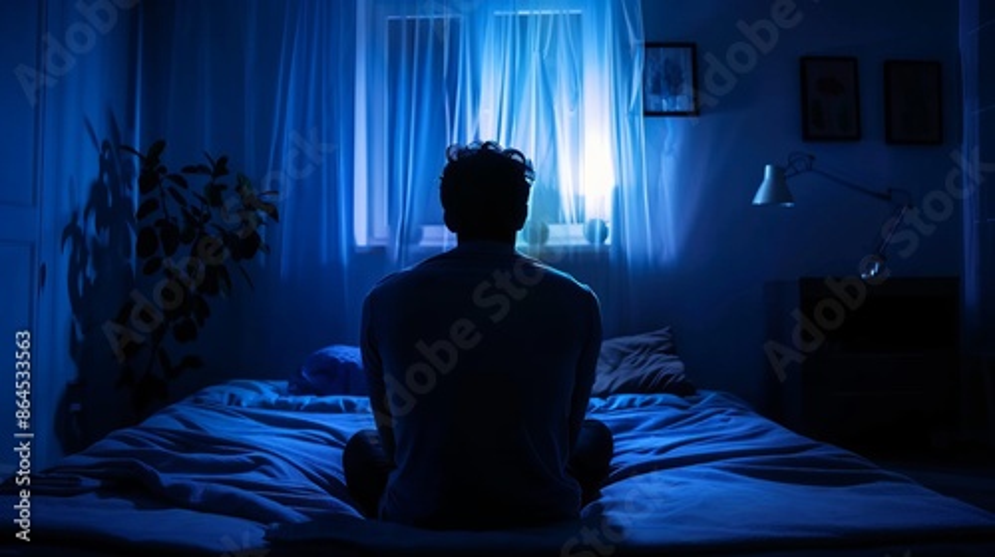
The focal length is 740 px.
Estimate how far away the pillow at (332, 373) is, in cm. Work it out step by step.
Opposite edges: (289, 381), (366, 381)
True size ≈ 29.8 cm
Apparent size = 366 - 289 = 77 px
Distance from the camera = focal length · true size / apparent size = 740 · 29.8 / 77 = 286.4 cm
